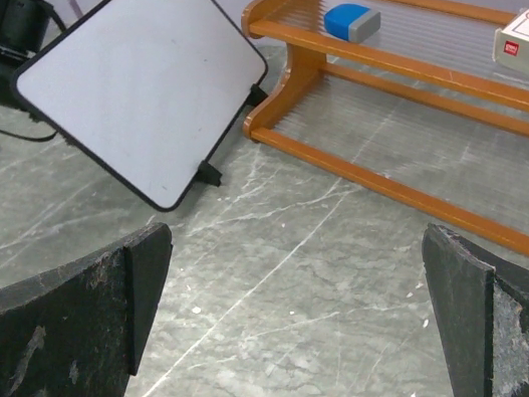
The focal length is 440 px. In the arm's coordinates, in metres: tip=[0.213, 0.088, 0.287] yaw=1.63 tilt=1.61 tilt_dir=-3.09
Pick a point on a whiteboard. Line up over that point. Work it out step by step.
Whiteboard: pixel (138, 83)
Going straight down, the gripper lands: below the image
Offset right in the image: about -0.219 m
Offset up in the image: about 0.344 m
Image right, in the arm's axes = (cos(yaw), sin(yaw)) = (cos(1.63), sin(1.63)) = (-0.059, 0.998)
Image up, in the arm's axes = (-sin(yaw), cos(yaw)) = (-0.998, -0.059)
Move = offset right * image right + offset up * image up = -0.219 * (-0.059, 0.998) + 0.344 * (-0.998, -0.059) = (-0.330, -0.239) m
Target = tip + move = (0.213, 0.088) + (-0.330, -0.239) = (-0.117, -0.151) m
Distance to move = sqrt((-0.330)^2 + (-0.239)^2) = 0.407 m
Lined up already (within 0.02 m)? 0.407 >= 0.02, so no
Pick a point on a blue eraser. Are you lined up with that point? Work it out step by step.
Blue eraser: pixel (350, 19)
Going straight down, the gripper lands: below the image
Offset right in the image: about 0.034 m
Offset up in the image: about 0.345 m
Image right, in the arm's axes = (cos(yaw), sin(yaw)) = (cos(1.63), sin(1.63)) = (-0.059, 0.998)
Image up, in the arm's axes = (-sin(yaw), cos(yaw)) = (-0.998, -0.059)
Move = offset right * image right + offset up * image up = 0.034 * (-0.059, 0.998) + 0.345 * (-0.998, -0.059) = (-0.346, 0.014) m
Target = tip + move = (0.213, 0.088) + (-0.346, 0.014) = (-0.133, 0.102) m
Distance to move = sqrt((-0.346)^2 + 0.014^2) = 0.346 m
Lined up (within 0.02 m)? 0.346 >= 0.02, so no
